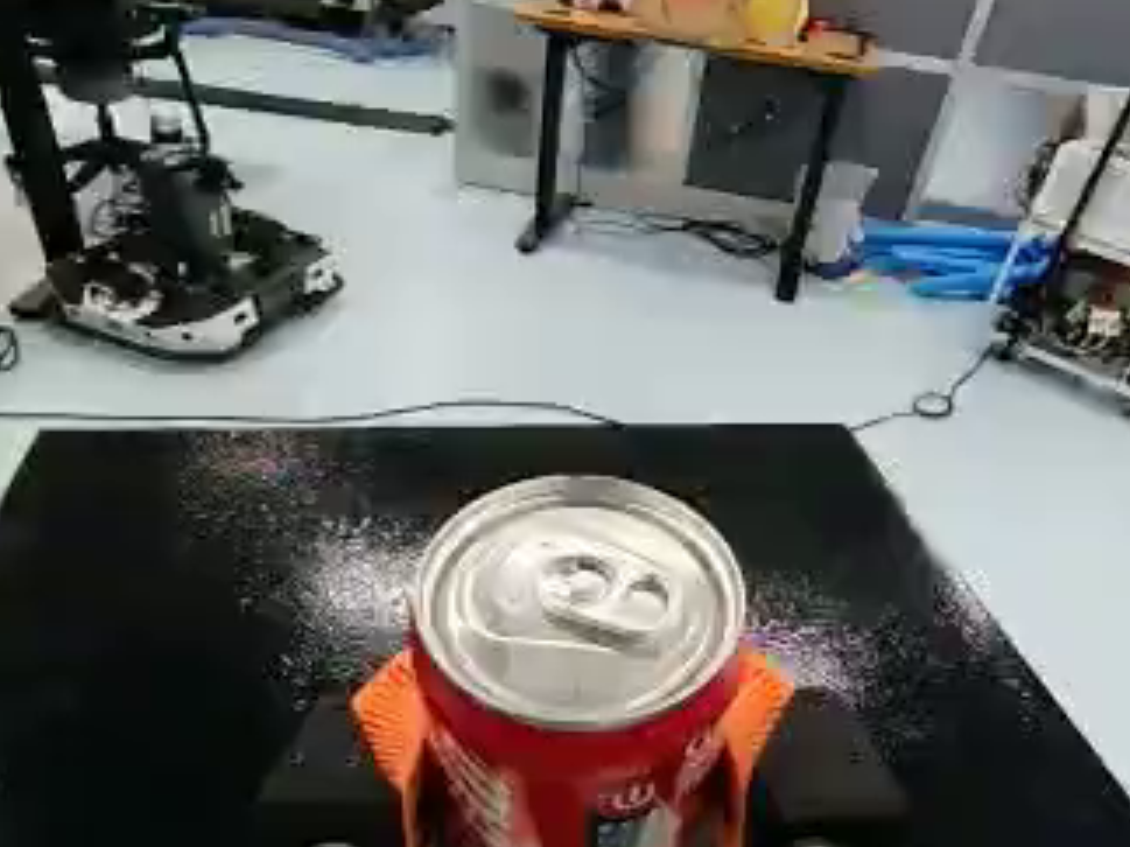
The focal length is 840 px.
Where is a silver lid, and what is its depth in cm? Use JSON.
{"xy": [578, 607], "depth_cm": 13.9}
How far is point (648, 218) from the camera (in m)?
3.327
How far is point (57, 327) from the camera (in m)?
2.146
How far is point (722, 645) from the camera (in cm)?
13.6
